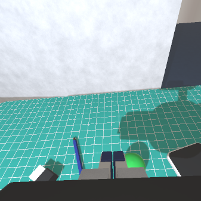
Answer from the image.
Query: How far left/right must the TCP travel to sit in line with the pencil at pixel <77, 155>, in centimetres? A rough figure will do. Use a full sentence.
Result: Lining my fingers up with the pencil at pixel <77, 155> takes a sideways move of 6 centimetres to the left.
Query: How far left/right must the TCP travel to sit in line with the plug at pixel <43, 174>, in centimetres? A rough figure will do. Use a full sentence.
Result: Lining my fingers up with the plug at pixel <43, 174> takes a sideways move of 11 centimetres to the left.
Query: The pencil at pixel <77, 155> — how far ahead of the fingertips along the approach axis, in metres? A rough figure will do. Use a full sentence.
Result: Only counting the approach direction, the pencil at pixel <77, 155> is forward of the fingertip plane by 0.09 metres.
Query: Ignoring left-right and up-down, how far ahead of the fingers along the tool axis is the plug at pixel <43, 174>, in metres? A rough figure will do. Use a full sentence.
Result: In the gripper's forward direction, the gap from the tips to the plug at pixel <43, 174> measures 0.06 metres.
